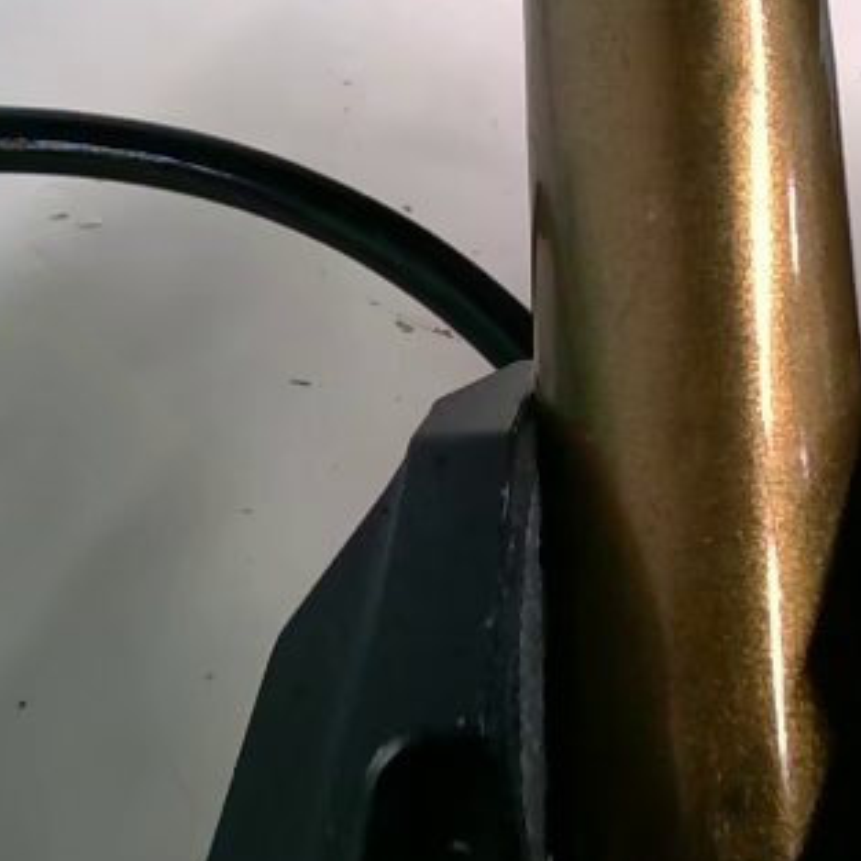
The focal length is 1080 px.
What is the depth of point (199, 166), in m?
0.119
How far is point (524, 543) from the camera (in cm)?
6.6
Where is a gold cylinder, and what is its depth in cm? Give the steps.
Position in the image: (700, 339)
Endpoints: (534, 286), (850, 276)
Size in the image = √((850 - 534)² + (286 - 276)²) = 316 px
Physical size ≈ 2.3 cm
Depth = focal length · physical size / size in the image = 1080 · 2.3 / 316 = 7.9 cm
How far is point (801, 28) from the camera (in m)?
0.084
